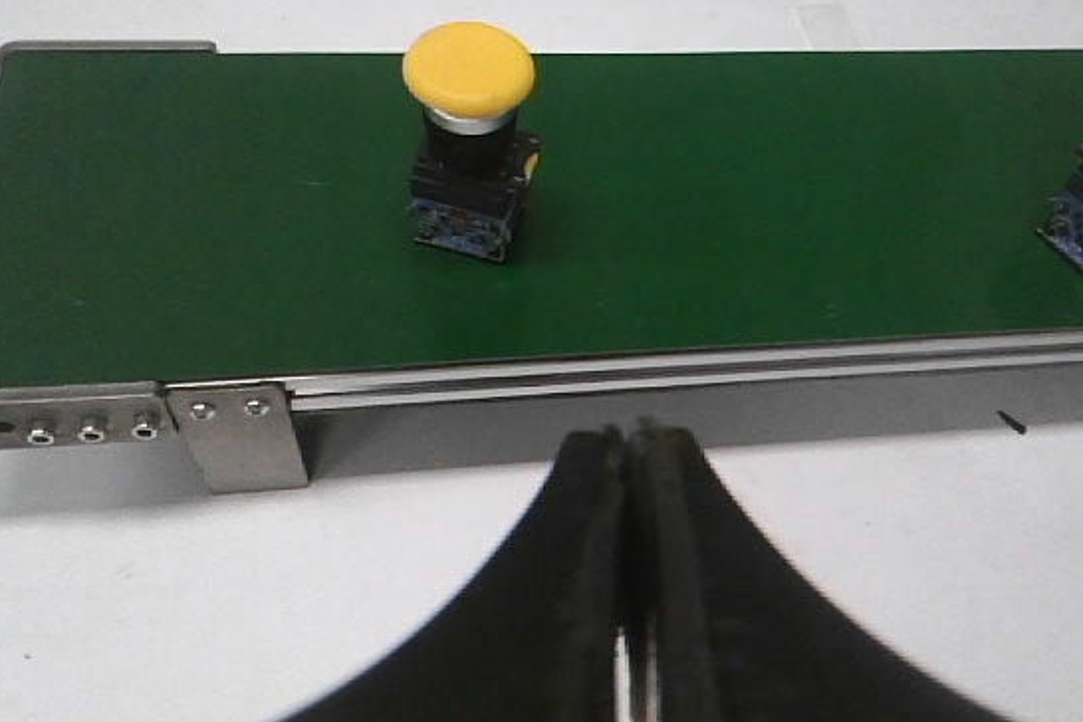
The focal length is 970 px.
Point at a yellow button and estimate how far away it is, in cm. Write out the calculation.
Position in the image: (469, 68)
Opposite edges: (403, 70), (534, 70)
Size in the image = 534 - 403 = 131 px
Real size ≈ 3.8 cm
Depth = focal length * real size / size in the image = 970 * 3.8 / 131 = 28.1 cm
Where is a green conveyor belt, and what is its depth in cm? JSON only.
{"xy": [199, 221], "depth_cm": 33.1}
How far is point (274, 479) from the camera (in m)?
0.339
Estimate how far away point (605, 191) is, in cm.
36.1
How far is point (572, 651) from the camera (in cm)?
7.1
